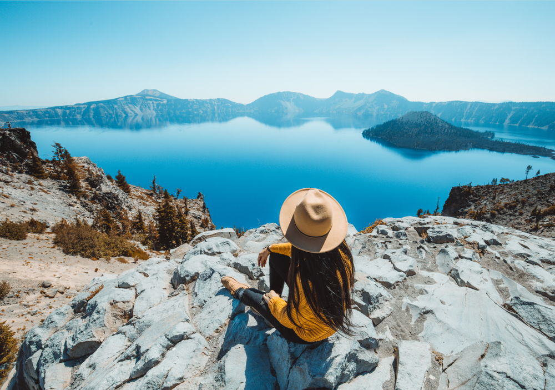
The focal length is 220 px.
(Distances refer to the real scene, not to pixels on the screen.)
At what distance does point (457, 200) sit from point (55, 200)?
2798 inches

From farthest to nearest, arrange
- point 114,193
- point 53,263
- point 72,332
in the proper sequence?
point 114,193 > point 53,263 > point 72,332

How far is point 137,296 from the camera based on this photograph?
18.7 ft

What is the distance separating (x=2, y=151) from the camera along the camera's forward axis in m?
32.2

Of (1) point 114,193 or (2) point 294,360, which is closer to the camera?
(2) point 294,360

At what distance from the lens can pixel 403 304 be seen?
459 cm

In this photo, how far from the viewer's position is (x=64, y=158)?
40.9 metres

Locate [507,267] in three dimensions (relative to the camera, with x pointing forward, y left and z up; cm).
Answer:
(559, -596, -188)

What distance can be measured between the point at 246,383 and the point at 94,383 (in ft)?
8.81

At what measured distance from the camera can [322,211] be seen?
7.43 feet

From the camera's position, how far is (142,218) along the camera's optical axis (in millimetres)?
38875

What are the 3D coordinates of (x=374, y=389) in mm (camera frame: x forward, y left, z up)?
(3061, -1381, -2757)

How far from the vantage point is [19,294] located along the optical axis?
10.4 m

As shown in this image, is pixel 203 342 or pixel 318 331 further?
pixel 203 342

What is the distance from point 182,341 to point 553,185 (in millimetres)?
52065

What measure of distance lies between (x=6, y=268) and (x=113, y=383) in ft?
48.1

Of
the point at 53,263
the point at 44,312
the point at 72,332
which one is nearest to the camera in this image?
the point at 72,332

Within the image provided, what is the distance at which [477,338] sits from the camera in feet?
11.8

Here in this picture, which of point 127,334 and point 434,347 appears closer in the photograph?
point 434,347

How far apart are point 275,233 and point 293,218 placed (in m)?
7.15

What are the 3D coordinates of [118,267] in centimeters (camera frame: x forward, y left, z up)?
(1473, 1085, -494)

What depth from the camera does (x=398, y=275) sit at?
5426 millimetres

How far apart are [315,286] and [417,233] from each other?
7.55 metres
